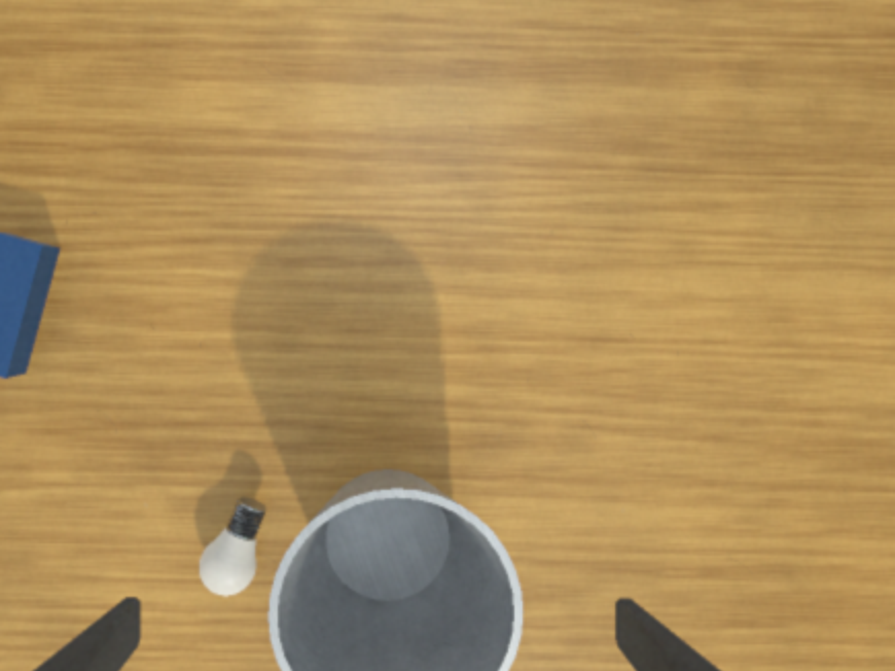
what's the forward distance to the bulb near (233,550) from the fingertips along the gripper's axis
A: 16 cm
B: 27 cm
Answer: A
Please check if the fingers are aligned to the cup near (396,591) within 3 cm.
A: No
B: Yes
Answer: A
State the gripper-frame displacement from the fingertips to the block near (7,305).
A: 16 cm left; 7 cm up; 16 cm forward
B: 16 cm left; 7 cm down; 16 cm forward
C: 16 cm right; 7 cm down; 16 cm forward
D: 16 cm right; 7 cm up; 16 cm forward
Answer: A
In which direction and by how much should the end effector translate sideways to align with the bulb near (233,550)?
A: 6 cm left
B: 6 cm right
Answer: A
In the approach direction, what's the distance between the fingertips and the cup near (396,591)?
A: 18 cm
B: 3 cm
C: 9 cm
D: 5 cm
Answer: A
